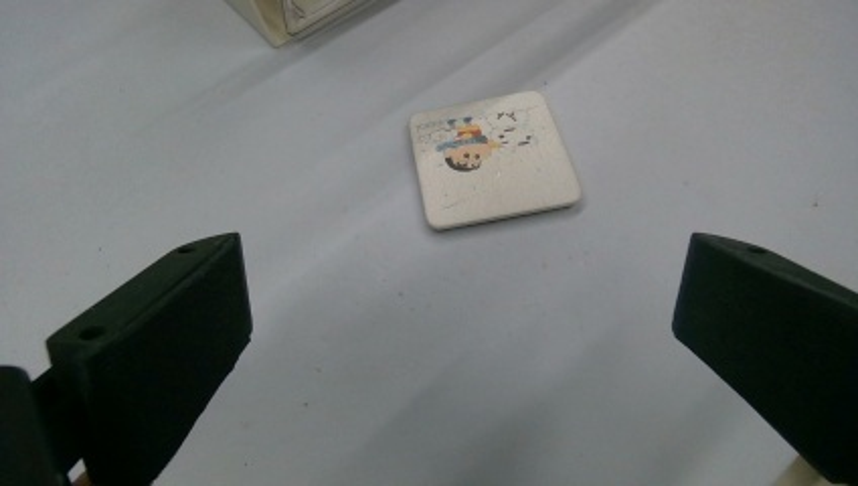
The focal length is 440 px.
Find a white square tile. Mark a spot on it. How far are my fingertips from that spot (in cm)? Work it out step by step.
Where the fingertips would meet: at (468, 251), depth ≈ 11.2 cm
White square tile: at (496, 173), depth ≈ 17.0 cm
Ahead = object depth − fingertip depth = 17.0 − 11.2 = 5.8 cm
Right of the fingertips ≈ 1.6 cm
Down from the fingertips ≈ -2.9 cm
Distance = √(ahead² + right² + down²) = √(5.8² + 1.6² + (-2.9)²) = 6.7 cm
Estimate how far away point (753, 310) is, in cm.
7.4
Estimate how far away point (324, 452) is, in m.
0.13
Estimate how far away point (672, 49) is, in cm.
19.6
